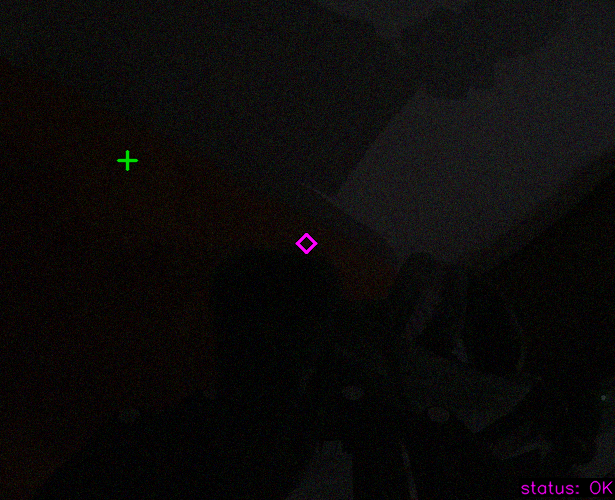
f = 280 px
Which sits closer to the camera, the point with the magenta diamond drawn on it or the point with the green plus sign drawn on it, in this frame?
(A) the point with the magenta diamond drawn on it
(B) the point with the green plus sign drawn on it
B

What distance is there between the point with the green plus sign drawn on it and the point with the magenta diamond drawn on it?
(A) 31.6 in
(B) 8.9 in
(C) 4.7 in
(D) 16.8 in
D

